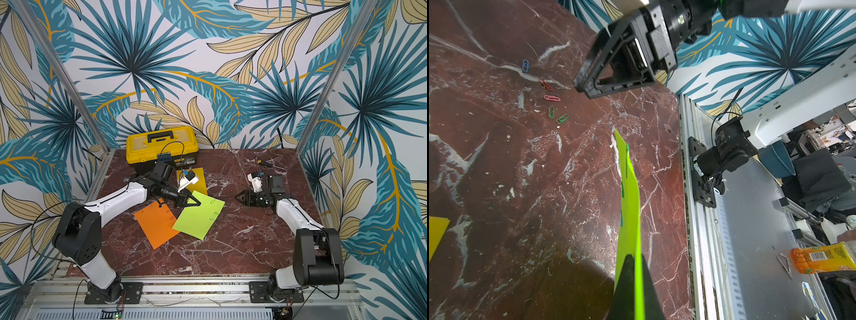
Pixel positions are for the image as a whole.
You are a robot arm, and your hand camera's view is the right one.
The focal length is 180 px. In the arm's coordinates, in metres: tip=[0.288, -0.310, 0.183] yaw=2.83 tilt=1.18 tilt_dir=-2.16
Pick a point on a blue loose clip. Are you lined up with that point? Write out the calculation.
Blue loose clip: at (525, 66)
Spot straight below the gripper: (556, 282)
Error right in the picture ≈ -0.131 m
Error up in the picture ≈ 0.308 m
Picture right, in the arm's axes = (cos(yaw), sin(yaw)) = (cos(2.83), sin(2.83)) = (-0.952, 0.307)
Picture up, in the arm's axes = (-sin(yaw), cos(yaw)) = (-0.307, -0.952)
Move = error right × picture right + error up × picture up = -0.131 × (-0.952, 0.307) + 0.308 × (-0.307, -0.952) = (0.030, -0.333) m
Target = tip + move = (0.288, -0.310) + (0.030, -0.333) = (0.318, -0.643) m
Length of the move = √(0.030² + (-0.333)²) = 0.334 m
Lined up (within 0.02 m)? 0.334 ≥ 0.02, so no
